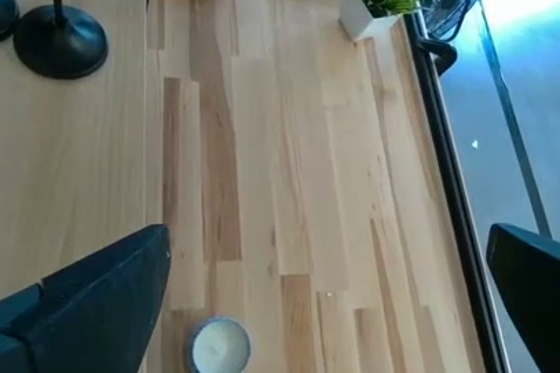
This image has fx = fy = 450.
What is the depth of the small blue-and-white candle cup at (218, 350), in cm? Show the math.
True size ≈ 6.3 cm
Edge pixels: (187, 350), (251, 350)
Size in the image = 251 - 187 = 64 px
Distance from the camera = focal length * true size / size in the image = 450 * 6.3 / 64 = 44.3 cm
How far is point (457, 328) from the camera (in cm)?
58.6
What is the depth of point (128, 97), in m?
0.37
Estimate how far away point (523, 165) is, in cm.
210.7
